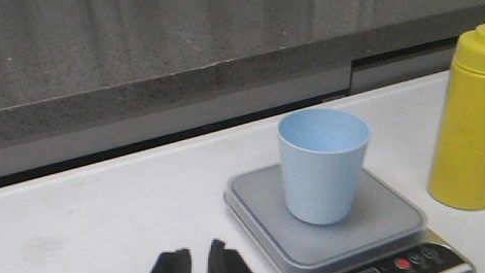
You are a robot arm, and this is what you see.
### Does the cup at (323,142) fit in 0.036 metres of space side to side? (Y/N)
N.

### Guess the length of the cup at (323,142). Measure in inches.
4.0

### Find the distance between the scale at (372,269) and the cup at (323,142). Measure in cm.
11.6

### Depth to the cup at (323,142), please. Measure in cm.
45.2

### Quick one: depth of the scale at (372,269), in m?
0.419

